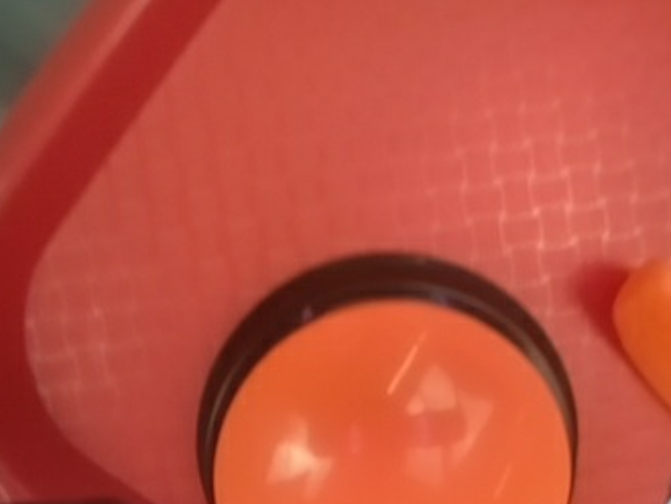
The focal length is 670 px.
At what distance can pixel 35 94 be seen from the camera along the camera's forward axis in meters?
0.15

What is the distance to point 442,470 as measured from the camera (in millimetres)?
123

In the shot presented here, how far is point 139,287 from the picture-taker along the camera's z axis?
0.528ft

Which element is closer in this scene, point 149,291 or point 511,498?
point 511,498

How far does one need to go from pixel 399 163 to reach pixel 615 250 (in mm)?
57

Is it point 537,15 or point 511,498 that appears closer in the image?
point 511,498

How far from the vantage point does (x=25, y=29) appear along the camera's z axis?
163mm

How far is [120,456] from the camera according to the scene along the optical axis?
0.16 m

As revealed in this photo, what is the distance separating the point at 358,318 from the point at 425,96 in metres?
0.06

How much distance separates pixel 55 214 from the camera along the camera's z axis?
15.9 cm

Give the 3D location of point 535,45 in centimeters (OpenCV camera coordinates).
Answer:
(4.7, -5.0, 15.9)

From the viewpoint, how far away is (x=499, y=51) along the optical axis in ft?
0.52

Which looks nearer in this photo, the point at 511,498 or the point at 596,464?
the point at 511,498

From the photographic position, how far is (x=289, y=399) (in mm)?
125

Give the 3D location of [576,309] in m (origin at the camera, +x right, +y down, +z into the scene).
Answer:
(0.058, 0.014, 0.158)

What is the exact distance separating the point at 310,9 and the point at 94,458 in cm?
11.6

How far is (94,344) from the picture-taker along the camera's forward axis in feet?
0.53

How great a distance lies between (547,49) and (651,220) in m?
0.05

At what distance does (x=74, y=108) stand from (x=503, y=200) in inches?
3.79

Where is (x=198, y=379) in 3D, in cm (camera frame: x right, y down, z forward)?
(-3.2, 3.0, 16.0)
